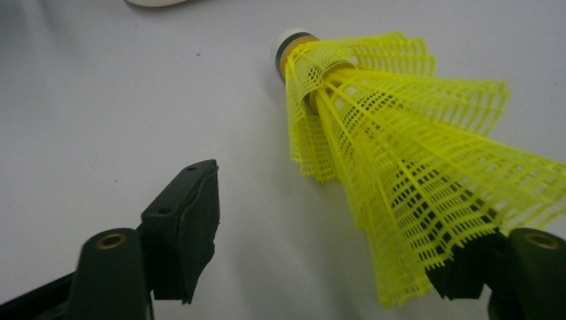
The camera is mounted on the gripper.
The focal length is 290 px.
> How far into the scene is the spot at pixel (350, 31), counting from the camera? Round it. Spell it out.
nineteen centimetres
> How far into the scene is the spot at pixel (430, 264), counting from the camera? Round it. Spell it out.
seven centimetres
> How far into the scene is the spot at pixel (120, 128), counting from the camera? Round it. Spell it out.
fifteen centimetres
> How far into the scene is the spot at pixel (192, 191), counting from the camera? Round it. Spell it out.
eight centimetres
